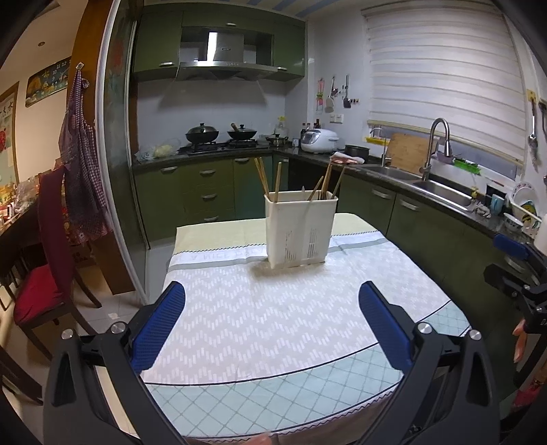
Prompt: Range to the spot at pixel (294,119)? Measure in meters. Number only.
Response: 2.17

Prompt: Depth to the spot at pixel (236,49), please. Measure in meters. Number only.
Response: 1.48

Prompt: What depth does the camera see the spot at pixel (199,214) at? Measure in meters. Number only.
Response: 1.82

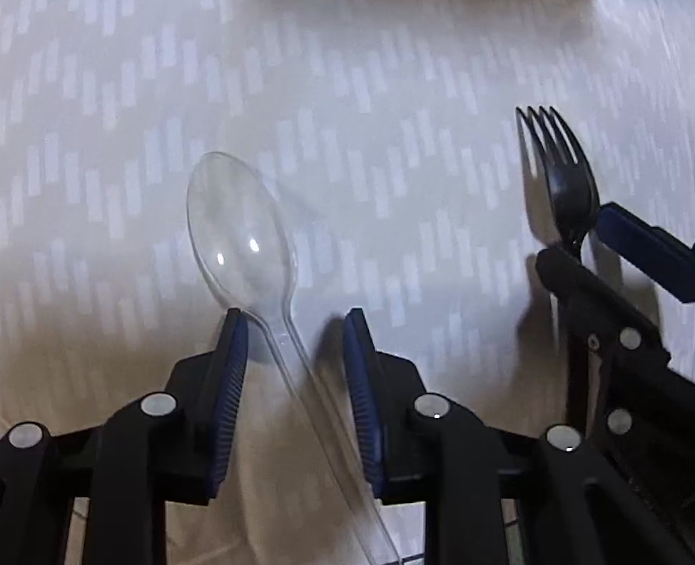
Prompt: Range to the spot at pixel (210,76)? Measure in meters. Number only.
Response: 0.12

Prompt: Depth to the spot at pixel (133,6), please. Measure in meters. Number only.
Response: 0.11

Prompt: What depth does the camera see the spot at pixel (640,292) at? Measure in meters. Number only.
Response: 0.17

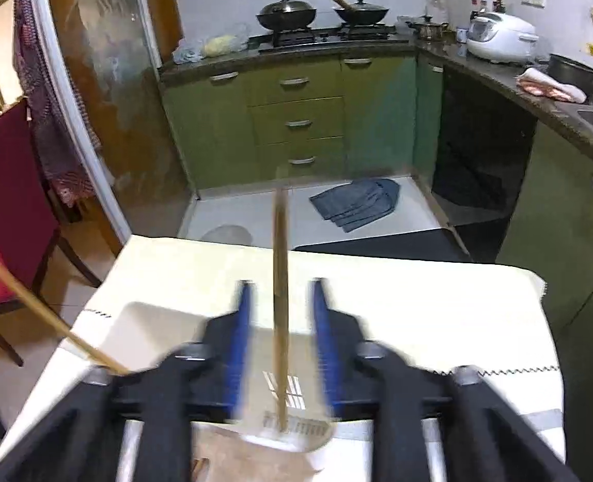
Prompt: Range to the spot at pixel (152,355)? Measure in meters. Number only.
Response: 0.18

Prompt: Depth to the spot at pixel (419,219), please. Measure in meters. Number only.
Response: 1.51

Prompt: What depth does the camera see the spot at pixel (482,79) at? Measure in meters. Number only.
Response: 0.82

